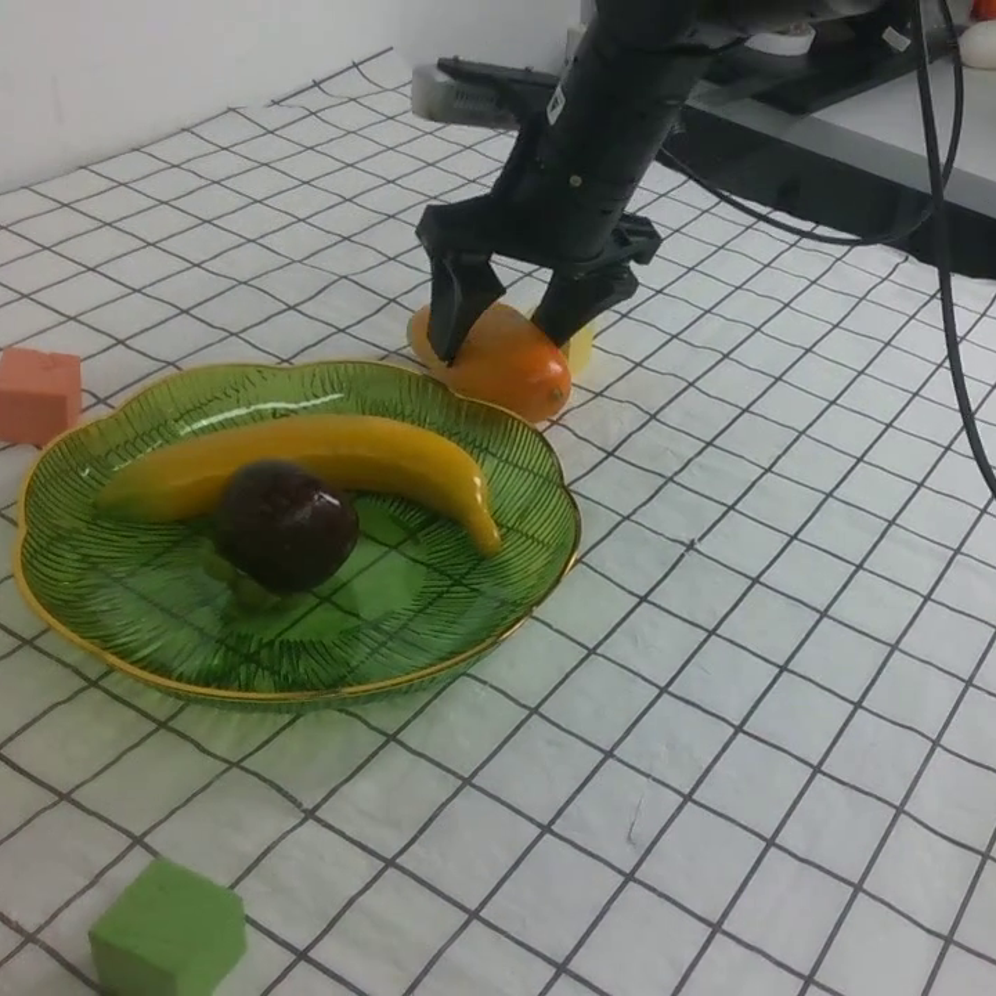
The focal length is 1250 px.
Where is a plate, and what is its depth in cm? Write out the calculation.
Pixel: (418, 603)
Edge pixels: (16, 544), (580, 525)
Span in the image = sqrt((580 - 16)^2 + (544 - 525)^2) = 564 px
True span: about 25.1 cm
Depth = focal length * true span / span in the image = 1250 * 25.1 / 564 = 55.6 cm
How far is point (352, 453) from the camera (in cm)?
61.0
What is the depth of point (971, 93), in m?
1.43
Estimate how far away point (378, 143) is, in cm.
105.7
